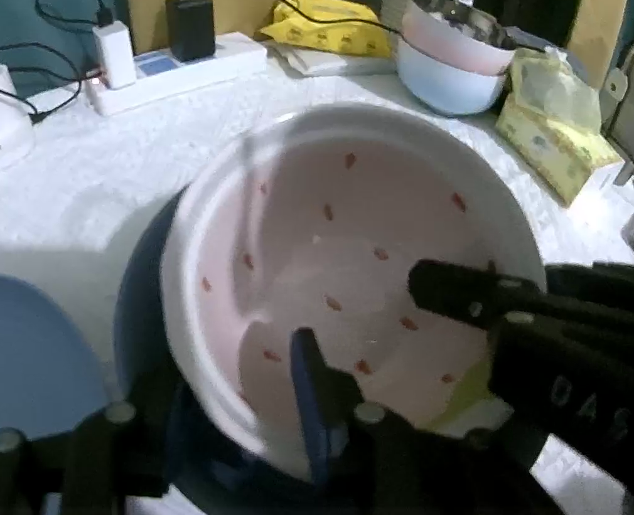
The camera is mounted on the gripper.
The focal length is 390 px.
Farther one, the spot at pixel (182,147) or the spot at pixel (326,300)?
the spot at pixel (182,147)
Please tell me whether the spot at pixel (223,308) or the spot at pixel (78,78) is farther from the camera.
the spot at pixel (78,78)
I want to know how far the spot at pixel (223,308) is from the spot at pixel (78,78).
0.372 m
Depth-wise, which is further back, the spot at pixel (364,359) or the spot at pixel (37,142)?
the spot at pixel (37,142)
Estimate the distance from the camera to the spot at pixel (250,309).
0.142 m
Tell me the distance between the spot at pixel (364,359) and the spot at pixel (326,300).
0.028 m
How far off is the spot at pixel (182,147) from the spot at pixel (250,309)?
0.203 m
